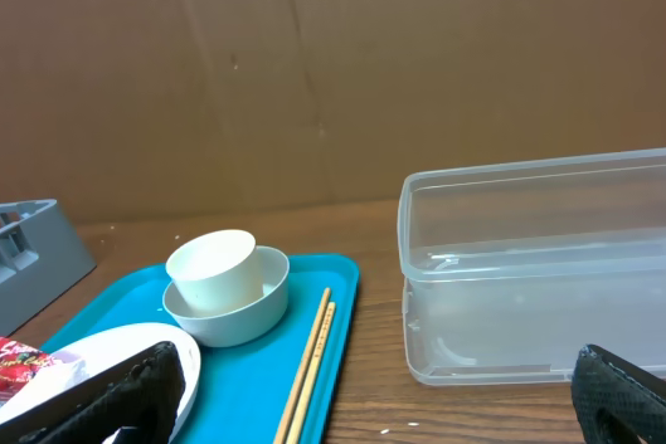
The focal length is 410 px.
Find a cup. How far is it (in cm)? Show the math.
Pixel: (215, 263)
Endpoints: (173, 283), (259, 262)
Apparent span = √((259 - 173)² + (283 - 262)²) = 89 px
Real span ≈ 7.3 cm
Depth = focal length · real span / apparent span = 410 · 7.3 / 89 = 33.6 cm
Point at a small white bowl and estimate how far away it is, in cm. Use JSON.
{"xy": [225, 330], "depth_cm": 36.2}
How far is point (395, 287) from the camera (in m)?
0.44
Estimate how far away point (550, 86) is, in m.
0.55
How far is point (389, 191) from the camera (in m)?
0.64
